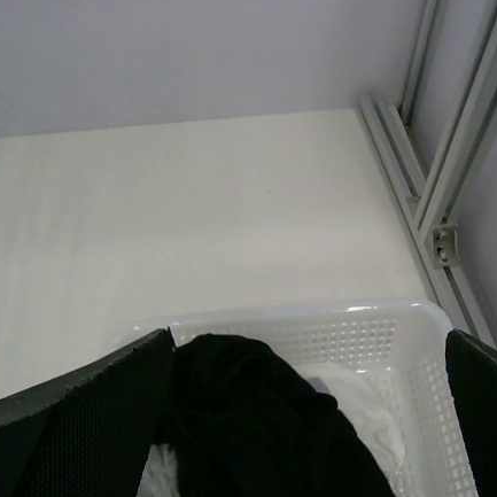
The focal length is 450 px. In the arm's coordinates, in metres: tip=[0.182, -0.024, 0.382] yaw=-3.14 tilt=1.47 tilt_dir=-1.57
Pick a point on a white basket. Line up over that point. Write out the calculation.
White basket: pixel (432, 383)
Where the gripper would land: (301, 473)
Offset right in the image ≈ 0.134 m
Offset up in the image ≈ 0.103 m
Image right, in the arm's axes = (cos(yaw), sin(yaw)) = (cos(-3.14), sin(-3.14)) = (-1.000, -0.002)
Image up, in the arm's axes = (-sin(yaw), cos(yaw)) = (0.002, -1.000)
Move = offset right × image right + offset up × image up = 0.134 × (-1.000, -0.002) + 0.103 × (0.002, -1.000) = (-0.134, -0.103) m
Goal = tip + move = (0.182, -0.024) + (-0.134, -0.103) = (0.048, -0.127) m
Distance to move = √((-0.134)² + (-0.103)²) = 0.169 m
Already lined up (within 0.02 m)? 0.169 ≥ 0.02, so no
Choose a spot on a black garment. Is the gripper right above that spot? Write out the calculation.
Black garment: pixel (259, 442)
Where the gripper would land: (301, 473)
Offset right in the image ≈ -0.032 m
Offset up in the image ≈ 0.018 m
Image right, in the arm's axes = (cos(yaw), sin(yaw)) = (cos(-3.14), sin(-3.14)) = (-1.000, -0.002)
Image up, in the arm's axes = (-sin(yaw), cos(yaw)) = (0.002, -1.000)
Move = offset right × image right + offset up × image up = -0.032 × (-1.000, -0.002) + 0.018 × (0.002, -1.000) = (0.032, -0.018) m
Goal = tip + move = (0.182, -0.024) + (0.032, -0.018) = (0.214, -0.042) m
Distance to move = √(0.032² + (-0.018)²) = 0.037 m
Lined up (within 0.02 m)? 0.037 ≥ 0.02, so no
